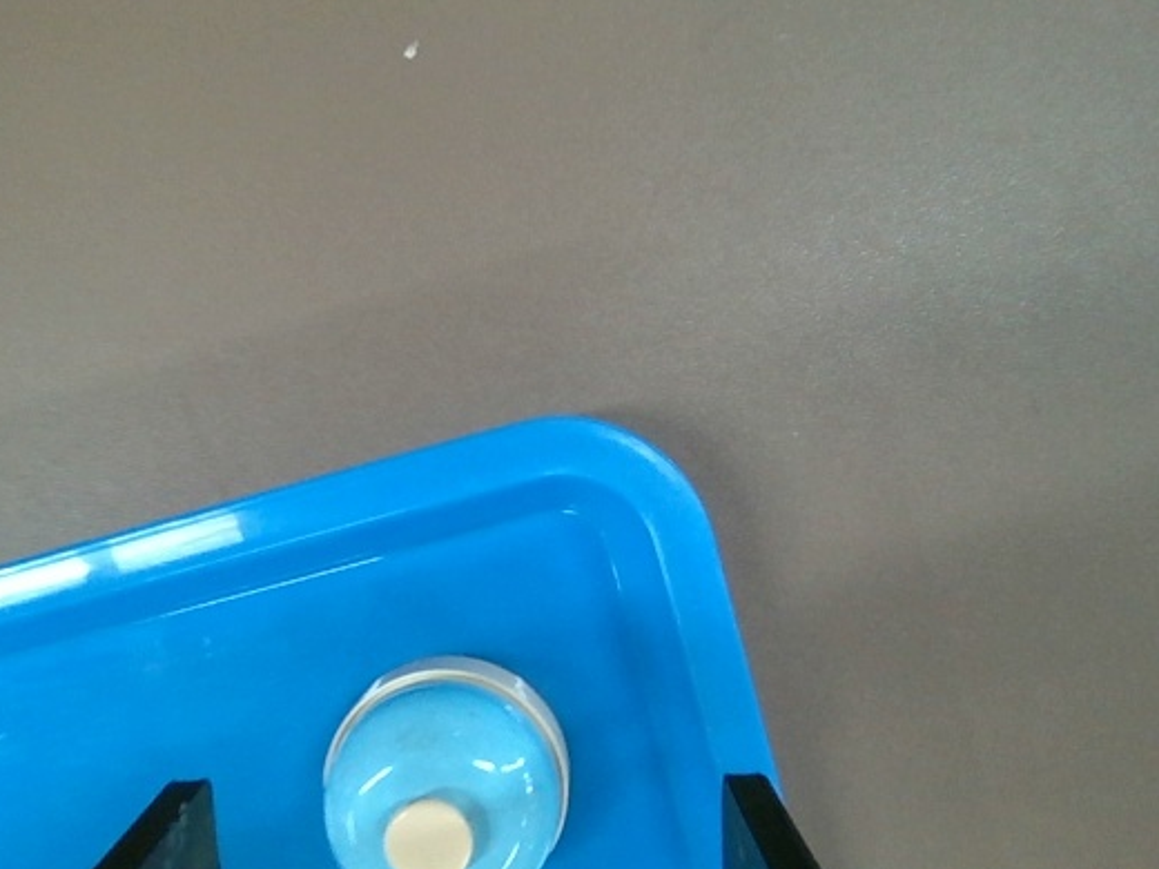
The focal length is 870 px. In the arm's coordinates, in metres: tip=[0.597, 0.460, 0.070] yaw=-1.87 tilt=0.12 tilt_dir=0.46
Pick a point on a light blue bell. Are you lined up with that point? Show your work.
Light blue bell: at (444, 785)
Spot straight below the gripper: (493, 721)
Error right in the image ~ -0.011 m
Error up in the image ~ -0.012 m
Image right, in the arm's axes = (cos(yaw), sin(yaw)) = (cos(-1.87), sin(-1.87)) = (-0.295, -0.956)
Image up, in the arm's axes = (-sin(yaw), cos(yaw)) = (0.956, -0.295)
Move = error right * image right + error up * image up = -0.011 * (-0.295, -0.956) + (-0.012) * (0.956, -0.295) = (-0.008, 0.014) m
Target = tip + move = (0.597, 0.460) + (-0.008, 0.014) = (0.589, 0.474) m
Distance to move = sqrt((-0.008)**2 + 0.014**2) = 0.016 m
Lined up (within 0.02 m)? 0.016 < 0.02, so yes
